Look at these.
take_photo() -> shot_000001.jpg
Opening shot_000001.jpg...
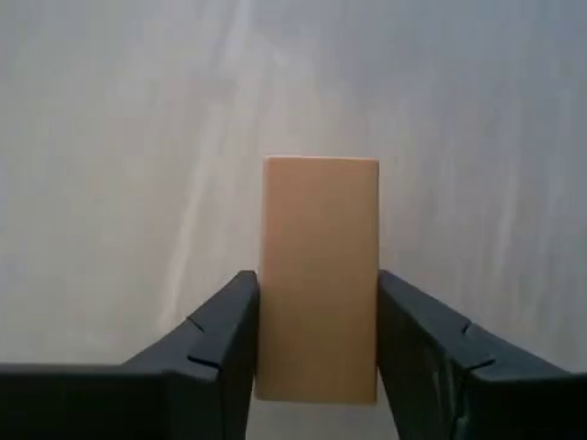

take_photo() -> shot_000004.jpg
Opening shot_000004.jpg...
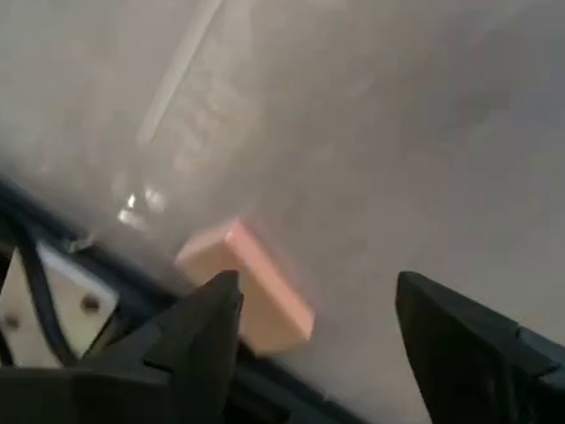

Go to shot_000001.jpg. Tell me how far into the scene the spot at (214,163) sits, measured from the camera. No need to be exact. Approximately 5 in.
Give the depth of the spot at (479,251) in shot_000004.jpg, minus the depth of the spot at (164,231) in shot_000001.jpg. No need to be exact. 1 in.
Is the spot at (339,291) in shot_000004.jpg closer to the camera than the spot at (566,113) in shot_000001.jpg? No.
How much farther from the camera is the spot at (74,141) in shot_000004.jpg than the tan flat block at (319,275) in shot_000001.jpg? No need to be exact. 3 in.
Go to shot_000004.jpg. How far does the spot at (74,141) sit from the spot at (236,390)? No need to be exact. Approximately 5 in.
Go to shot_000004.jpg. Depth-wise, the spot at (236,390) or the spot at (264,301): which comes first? The spot at (264,301).
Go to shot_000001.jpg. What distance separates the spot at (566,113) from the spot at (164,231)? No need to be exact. Approximately 6 in.
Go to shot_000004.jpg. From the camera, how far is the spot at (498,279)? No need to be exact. Approximately 6 in.
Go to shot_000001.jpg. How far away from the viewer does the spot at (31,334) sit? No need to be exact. Approximately 5 in.
